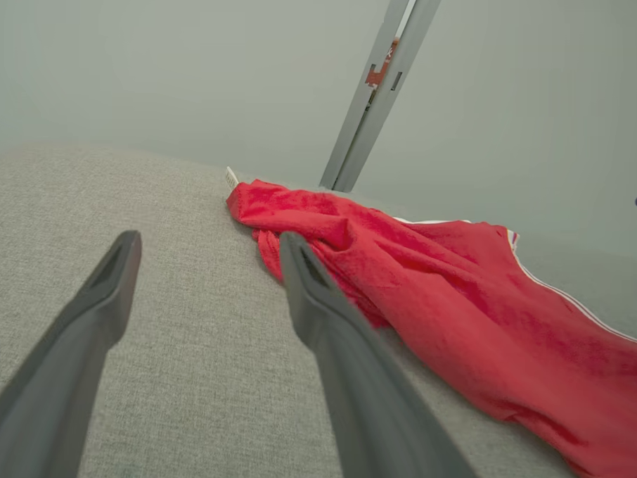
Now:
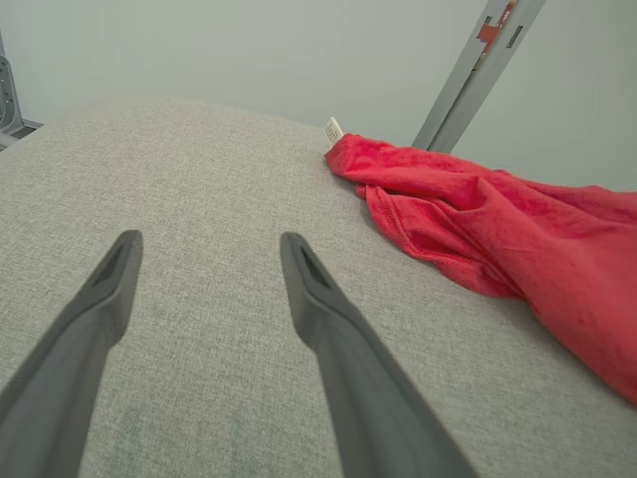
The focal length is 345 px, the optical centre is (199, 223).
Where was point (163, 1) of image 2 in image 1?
[78, 50]
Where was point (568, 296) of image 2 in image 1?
[424, 325]
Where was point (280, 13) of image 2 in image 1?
[191, 63]
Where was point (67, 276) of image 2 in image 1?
out of view
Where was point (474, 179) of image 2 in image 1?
[344, 221]
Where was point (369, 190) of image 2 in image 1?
[261, 235]
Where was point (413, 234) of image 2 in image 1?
hidden
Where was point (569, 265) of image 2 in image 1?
[423, 296]
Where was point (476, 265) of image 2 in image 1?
[352, 300]
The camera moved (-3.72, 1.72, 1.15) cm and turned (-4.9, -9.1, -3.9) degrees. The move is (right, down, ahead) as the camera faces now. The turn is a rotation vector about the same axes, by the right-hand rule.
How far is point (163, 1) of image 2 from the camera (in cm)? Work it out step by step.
Same point in image 1: (78, 50)
Lens distortion: small
Corrected for the turn = (78, 50) rotated by (4.9, 9.1, 3.9) degrees = (145, 13)
Shift in x = 145 - 163 = -18 px
Pixels from centre = 145 - 199 = -54 px
Depth = (focal length * move right - pixels from centre * move ahead) / shift = (345 * (-3.72) - (-54) * 1.15) / (-18) = (-1283.4 - (-62.1)) / (-18) = -1221.3 / (-18) = 67.8 cm
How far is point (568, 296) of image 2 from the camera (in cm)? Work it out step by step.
Same point in image 1: (424, 325)
Lens distortion: too large to triangulate
Depth ~ 18.7 cm
